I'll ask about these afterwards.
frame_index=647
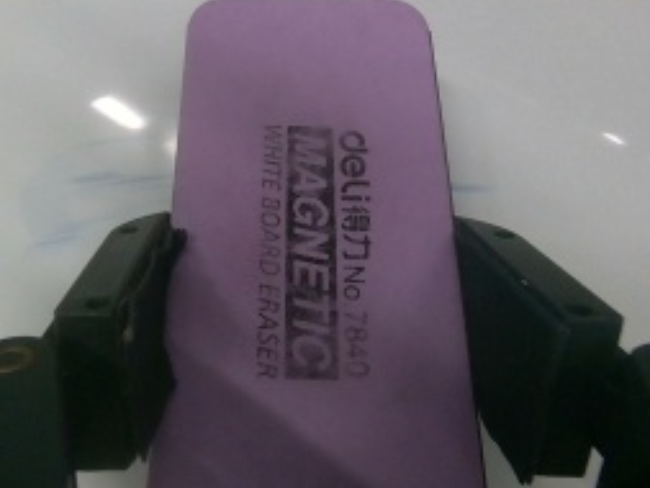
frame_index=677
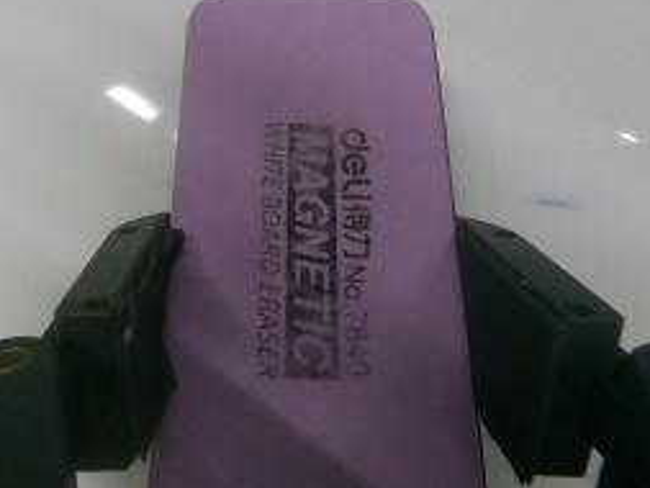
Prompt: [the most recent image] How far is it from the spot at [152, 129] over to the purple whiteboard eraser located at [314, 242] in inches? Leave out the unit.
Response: 2.7

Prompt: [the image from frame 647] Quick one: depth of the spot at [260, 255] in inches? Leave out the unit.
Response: 3.3

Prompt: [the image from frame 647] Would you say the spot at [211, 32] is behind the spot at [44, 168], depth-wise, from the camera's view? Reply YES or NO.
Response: NO.

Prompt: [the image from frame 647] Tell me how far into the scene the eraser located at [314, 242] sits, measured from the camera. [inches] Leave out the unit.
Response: 3.4

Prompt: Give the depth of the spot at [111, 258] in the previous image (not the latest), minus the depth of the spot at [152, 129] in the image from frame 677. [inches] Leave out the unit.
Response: -2.3

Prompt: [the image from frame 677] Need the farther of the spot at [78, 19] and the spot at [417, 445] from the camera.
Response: spot at [78, 19]

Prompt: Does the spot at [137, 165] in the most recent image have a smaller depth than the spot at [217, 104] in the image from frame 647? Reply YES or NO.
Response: NO.

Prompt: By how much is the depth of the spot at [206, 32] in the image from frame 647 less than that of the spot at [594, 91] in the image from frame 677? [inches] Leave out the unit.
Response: 2.0

